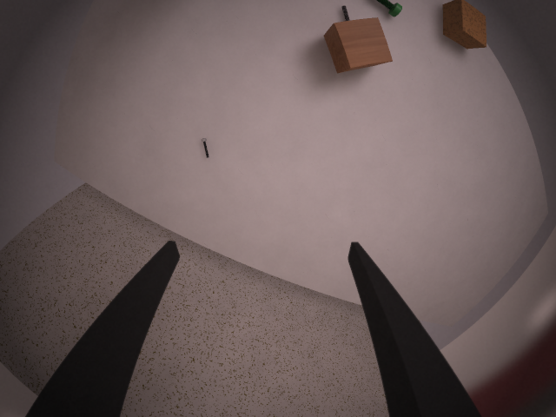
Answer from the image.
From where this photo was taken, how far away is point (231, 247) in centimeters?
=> 37.2cm.
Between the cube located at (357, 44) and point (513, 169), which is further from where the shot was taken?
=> Point (513, 169).
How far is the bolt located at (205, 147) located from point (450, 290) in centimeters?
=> 71.7cm.
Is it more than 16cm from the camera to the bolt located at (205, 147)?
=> Yes.
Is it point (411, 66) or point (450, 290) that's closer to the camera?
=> Point (411, 66).
